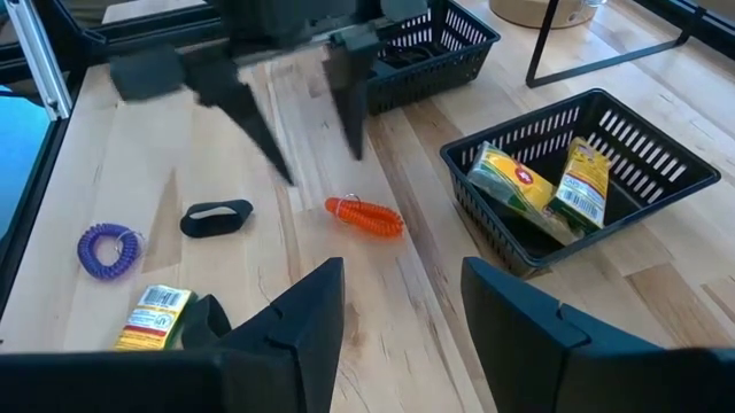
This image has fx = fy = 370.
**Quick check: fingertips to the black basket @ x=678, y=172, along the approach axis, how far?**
16.3 centimetres

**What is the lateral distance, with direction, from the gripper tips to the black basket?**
right 20.8 centimetres

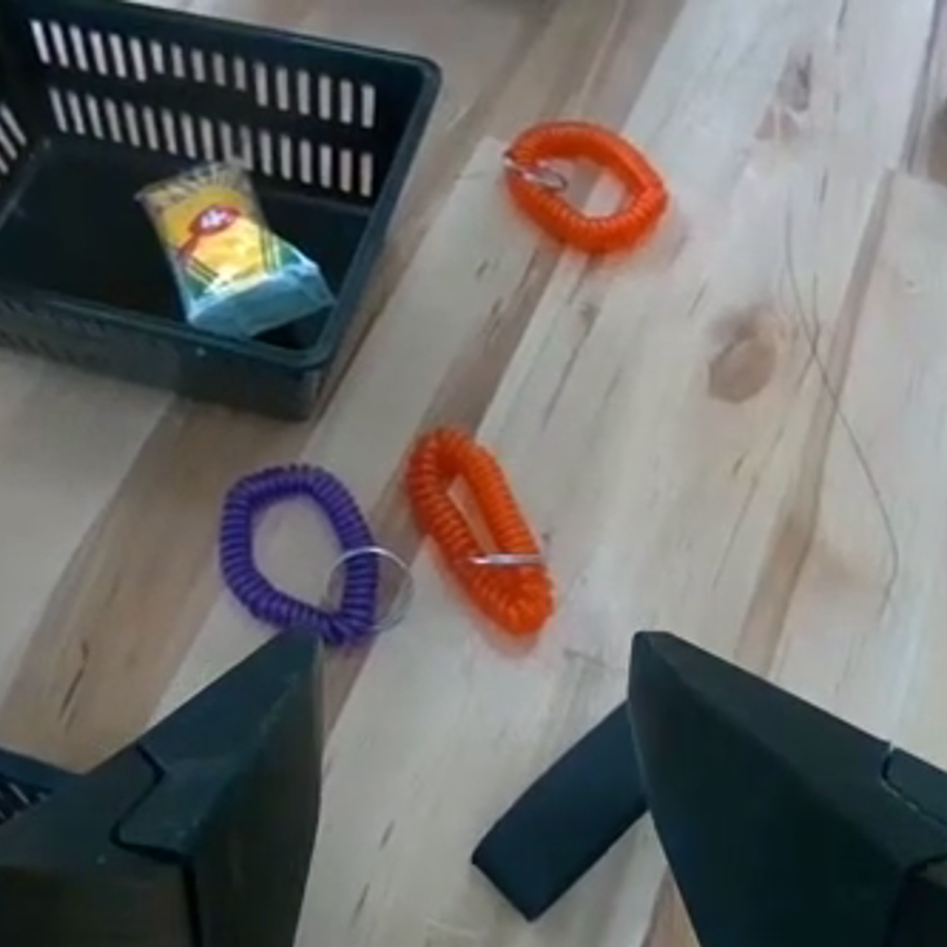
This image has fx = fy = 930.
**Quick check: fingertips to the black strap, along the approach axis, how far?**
8.3 centimetres

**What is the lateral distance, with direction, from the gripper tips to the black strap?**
right 3.0 centimetres

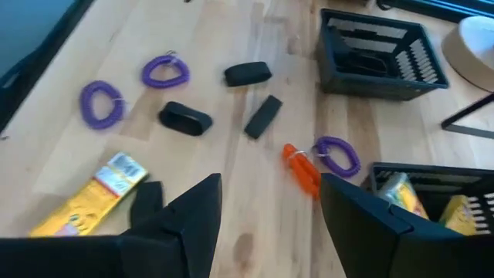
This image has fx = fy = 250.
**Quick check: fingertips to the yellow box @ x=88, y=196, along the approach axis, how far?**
8.6 centimetres

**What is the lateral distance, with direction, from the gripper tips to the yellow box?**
left 15.1 centimetres

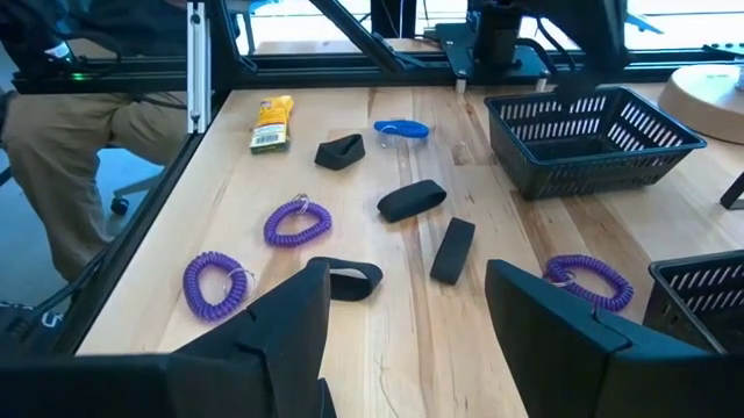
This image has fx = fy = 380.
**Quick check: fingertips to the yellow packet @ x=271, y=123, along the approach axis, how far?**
32.4 centimetres

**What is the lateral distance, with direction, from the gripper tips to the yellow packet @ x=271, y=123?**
left 13.0 centimetres

